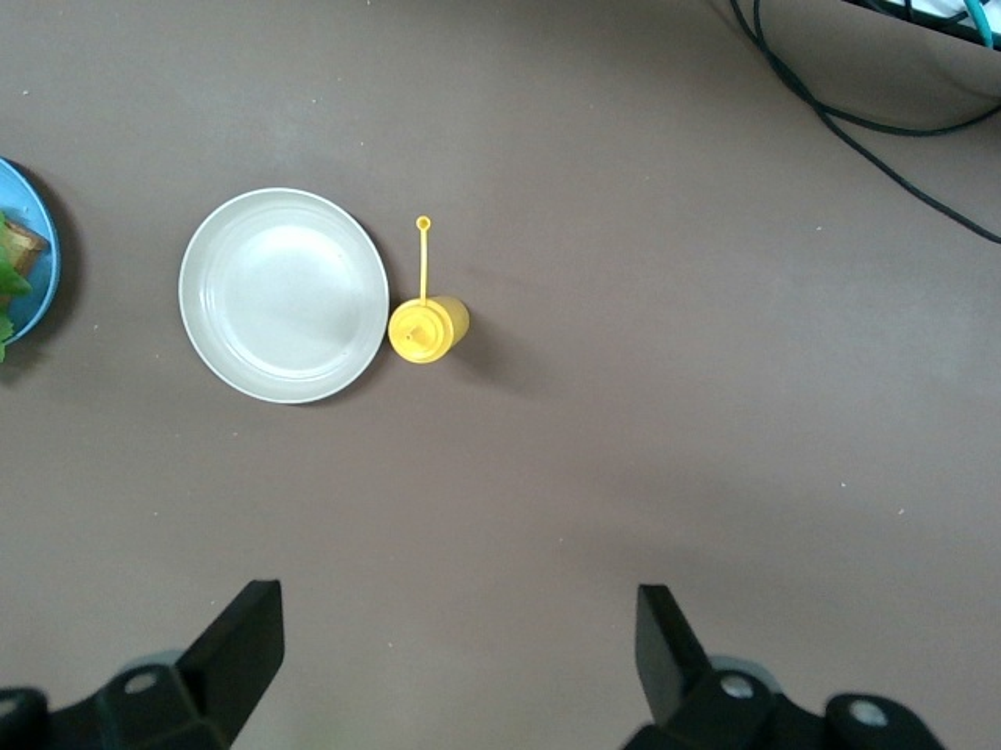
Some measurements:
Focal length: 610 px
how wide is the cream-white plate seen at column 283, row 289, more than 400 millimeters?
A: Yes
B: No
-> B
Looking at this photo, what's the depth of the blue plate seen at column 22, row 207?
A: 573 millimeters
B: 315 millimeters
-> A
Depth reading at the cream-white plate seen at column 283, row 289?
A: 1101 millimeters
B: 577 millimeters
-> B
